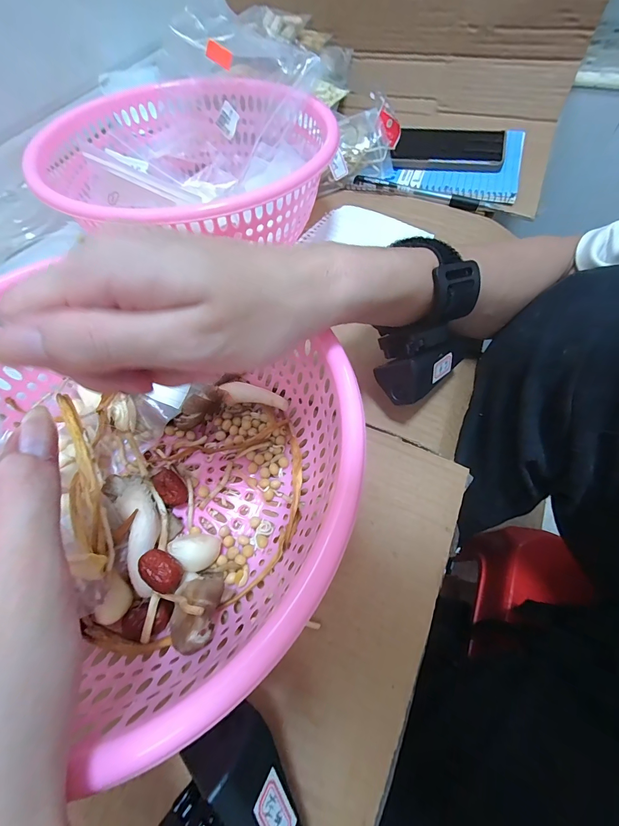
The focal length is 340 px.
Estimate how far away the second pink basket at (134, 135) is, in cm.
31.9
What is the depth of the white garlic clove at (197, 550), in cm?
20.3
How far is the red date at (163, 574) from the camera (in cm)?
18.6
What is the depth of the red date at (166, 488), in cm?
22.1
